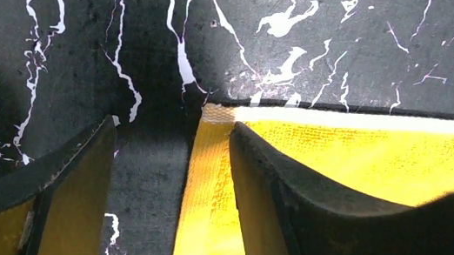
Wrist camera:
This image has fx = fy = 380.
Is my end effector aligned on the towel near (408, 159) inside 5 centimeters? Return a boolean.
False
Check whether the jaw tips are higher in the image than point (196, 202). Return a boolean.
True
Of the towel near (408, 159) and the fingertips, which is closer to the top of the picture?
The fingertips
